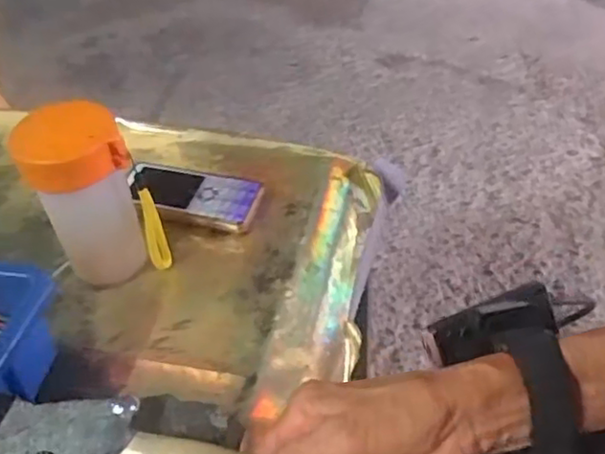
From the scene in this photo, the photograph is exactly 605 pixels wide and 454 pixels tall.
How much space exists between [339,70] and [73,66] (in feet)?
2.37

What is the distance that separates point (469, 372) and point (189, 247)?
11.55 inches

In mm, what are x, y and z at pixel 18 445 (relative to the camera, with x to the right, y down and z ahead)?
(-153, 118, 347)

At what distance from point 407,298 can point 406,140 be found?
1.552 feet

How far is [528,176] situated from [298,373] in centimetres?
107.0

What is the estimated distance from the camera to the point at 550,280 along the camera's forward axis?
1.20m

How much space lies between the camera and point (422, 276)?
121.9 centimetres

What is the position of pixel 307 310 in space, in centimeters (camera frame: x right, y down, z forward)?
(0.4, 6.3, 49.4)

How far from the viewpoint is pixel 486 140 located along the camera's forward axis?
149.6 cm

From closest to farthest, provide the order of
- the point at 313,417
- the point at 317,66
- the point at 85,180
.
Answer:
1. the point at 313,417
2. the point at 85,180
3. the point at 317,66

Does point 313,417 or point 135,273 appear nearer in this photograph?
point 313,417

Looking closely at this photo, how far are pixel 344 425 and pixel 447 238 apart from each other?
1.02 metres

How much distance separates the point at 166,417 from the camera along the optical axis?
36.1 cm

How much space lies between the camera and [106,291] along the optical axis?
0.50 m

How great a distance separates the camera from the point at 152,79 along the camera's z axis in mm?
1815

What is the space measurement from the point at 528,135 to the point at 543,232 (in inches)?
12.78

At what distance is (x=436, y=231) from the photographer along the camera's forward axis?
129.5 cm

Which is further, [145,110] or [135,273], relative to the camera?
[145,110]

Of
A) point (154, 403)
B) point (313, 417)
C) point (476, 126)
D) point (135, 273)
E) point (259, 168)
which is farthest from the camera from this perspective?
point (476, 126)

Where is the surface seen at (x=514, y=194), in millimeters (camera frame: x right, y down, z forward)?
(428, -64, 1355)

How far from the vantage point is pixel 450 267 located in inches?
48.44

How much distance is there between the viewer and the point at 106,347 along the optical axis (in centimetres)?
46.6

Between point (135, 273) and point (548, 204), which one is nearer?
point (135, 273)
